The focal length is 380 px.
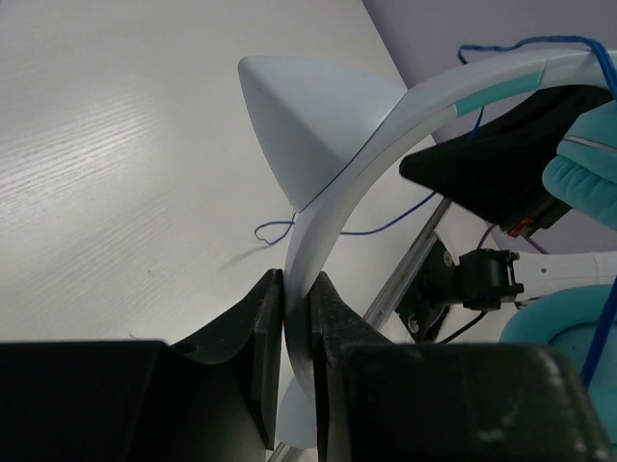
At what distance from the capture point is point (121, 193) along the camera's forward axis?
13.67 inches

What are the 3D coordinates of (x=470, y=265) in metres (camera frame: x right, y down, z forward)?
(0.234, 0.042, 0.551)

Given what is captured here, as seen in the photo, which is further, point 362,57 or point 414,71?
point 414,71

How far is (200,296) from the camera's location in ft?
1.239

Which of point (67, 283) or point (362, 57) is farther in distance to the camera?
point (362, 57)

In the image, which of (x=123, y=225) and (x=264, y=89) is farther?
(x=123, y=225)

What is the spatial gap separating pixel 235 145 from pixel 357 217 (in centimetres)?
21.3

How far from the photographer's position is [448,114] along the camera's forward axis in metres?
0.100

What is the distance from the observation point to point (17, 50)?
0.314 m

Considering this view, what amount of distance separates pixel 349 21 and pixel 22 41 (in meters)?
0.511

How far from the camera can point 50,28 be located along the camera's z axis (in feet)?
1.097

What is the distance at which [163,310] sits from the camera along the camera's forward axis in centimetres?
35.1

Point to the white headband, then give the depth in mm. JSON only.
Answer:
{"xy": [333, 212], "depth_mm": 109}

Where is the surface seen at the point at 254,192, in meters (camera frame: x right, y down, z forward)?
(-0.067, -0.052, 0.448)

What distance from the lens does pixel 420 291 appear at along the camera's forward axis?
2.035ft

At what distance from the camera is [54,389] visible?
0.104ft

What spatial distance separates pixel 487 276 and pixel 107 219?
476 millimetres

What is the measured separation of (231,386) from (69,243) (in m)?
0.317
